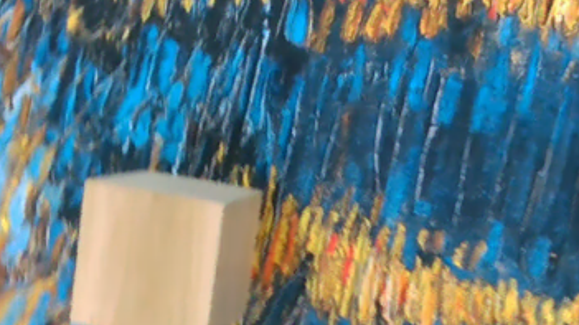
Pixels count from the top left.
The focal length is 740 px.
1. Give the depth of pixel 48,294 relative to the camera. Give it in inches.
15.1 in or so.
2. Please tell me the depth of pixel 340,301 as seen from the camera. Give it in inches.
13.7 in from the camera.
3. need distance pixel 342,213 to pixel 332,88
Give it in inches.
I get 2.3 in.
